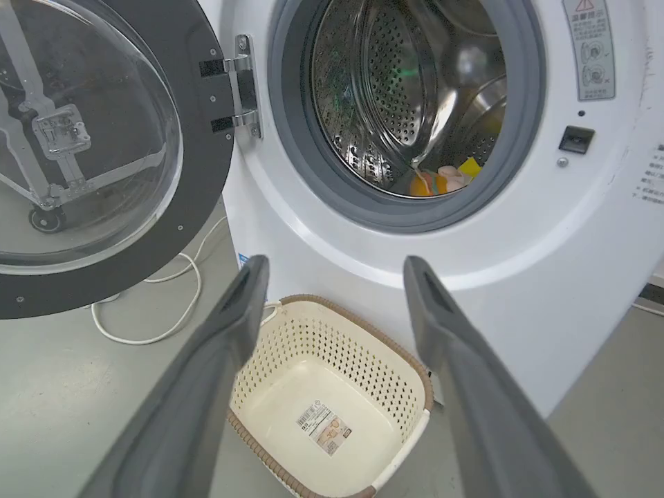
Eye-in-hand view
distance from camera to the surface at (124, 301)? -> Approximately 0.816 m
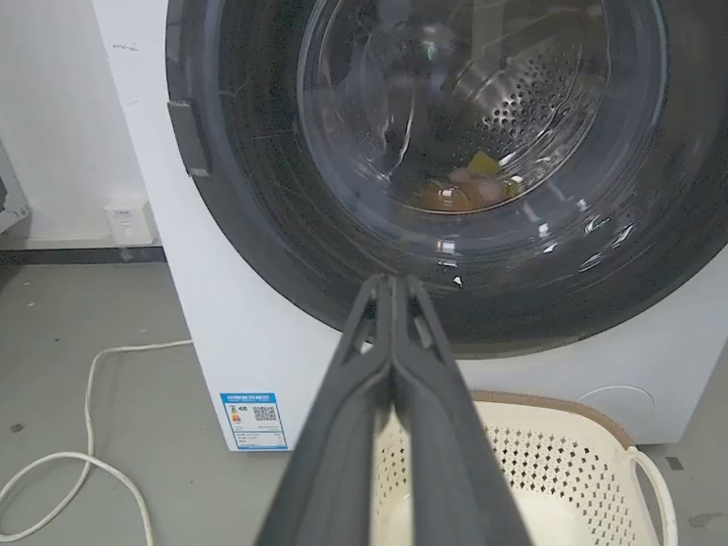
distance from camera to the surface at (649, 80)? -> Approximately 0.381 m
